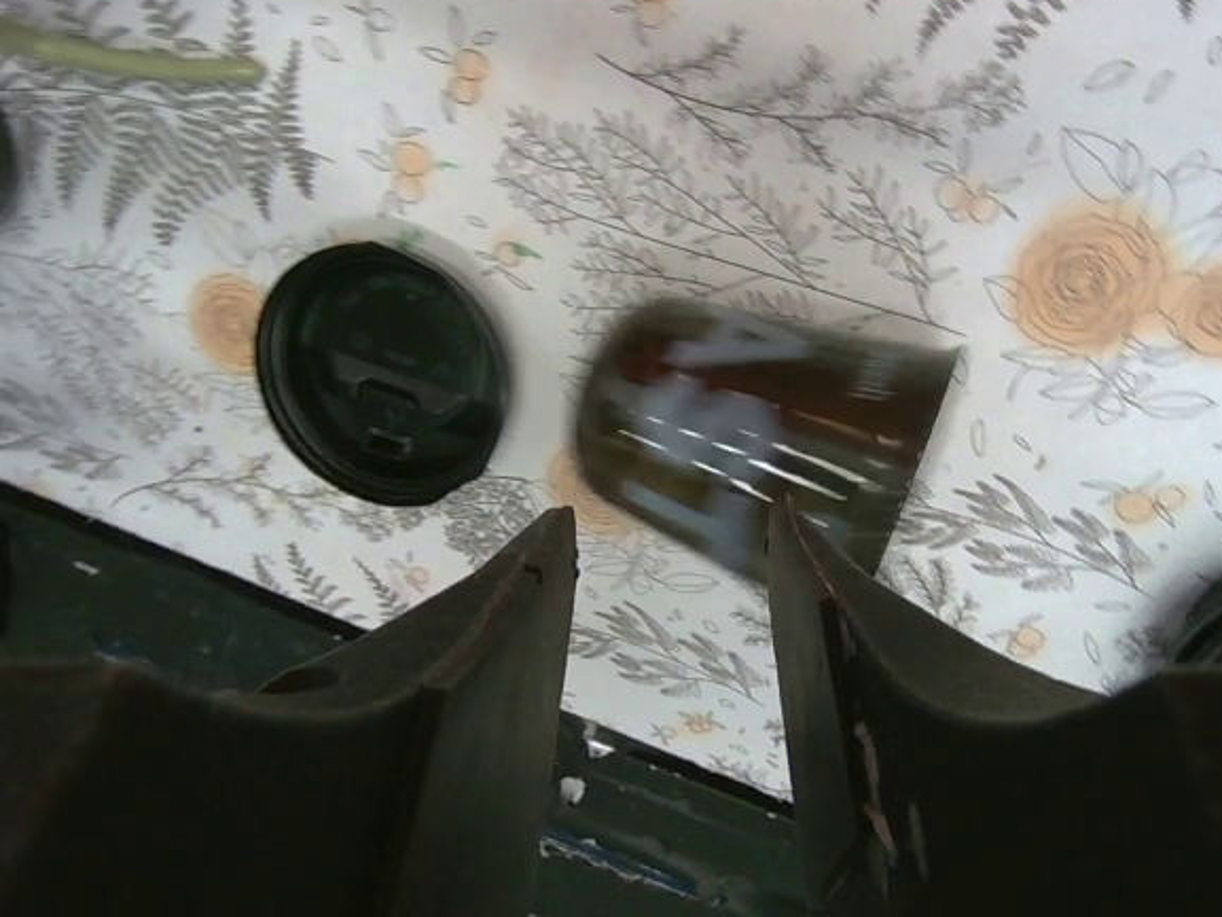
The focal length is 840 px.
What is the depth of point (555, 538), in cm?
13.5
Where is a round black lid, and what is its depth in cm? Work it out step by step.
Position in the image: (384, 371)
Edges: (262, 315), (498, 434)
Span in pixels = √((498 - 262)² + (434 - 315)²) = 264 px
Real span ≈ 9.0 cm
Distance from the camera = focal length × real span / span in pixels = 840 × 9.0 / 264 = 28.6 cm
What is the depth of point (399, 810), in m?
0.062
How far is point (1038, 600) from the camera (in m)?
0.288
